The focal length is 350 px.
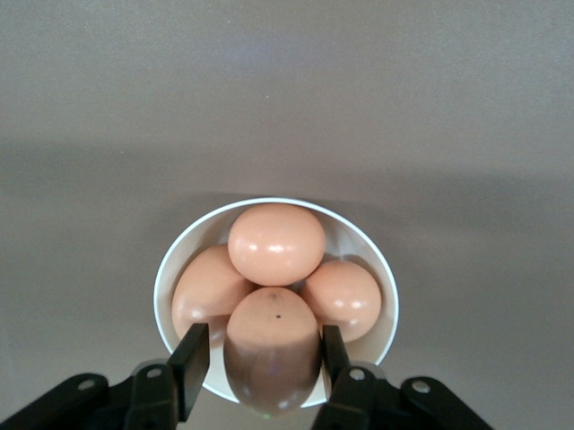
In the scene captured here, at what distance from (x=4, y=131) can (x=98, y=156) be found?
5.2cm

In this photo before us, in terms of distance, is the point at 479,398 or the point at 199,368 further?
the point at 479,398

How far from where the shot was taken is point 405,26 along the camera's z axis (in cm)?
16.8

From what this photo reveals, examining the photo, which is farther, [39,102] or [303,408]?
[303,408]

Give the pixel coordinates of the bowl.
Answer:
(366, 235)

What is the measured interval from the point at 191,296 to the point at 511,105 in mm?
189

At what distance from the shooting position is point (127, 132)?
18.8cm

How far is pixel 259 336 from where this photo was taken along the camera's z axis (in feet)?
0.44

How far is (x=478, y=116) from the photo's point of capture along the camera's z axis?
18.0 centimetres

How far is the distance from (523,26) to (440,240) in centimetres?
11.5

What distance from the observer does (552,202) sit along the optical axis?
0.632 feet

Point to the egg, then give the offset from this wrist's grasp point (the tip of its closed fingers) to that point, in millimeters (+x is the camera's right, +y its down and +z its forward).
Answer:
(272, 345), offset (4, -10, -31)

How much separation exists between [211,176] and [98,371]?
0.17m

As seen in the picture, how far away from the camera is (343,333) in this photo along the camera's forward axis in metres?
0.17

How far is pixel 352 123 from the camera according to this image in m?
0.18

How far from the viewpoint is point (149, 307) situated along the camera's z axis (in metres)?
0.22

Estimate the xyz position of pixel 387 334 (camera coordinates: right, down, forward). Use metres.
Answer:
(0.050, 0.060, 0.175)

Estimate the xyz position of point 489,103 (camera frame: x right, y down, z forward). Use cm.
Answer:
(10.3, -5.9, 17.8)

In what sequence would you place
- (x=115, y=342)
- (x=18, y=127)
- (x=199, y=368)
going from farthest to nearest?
(x=115, y=342), (x=18, y=127), (x=199, y=368)
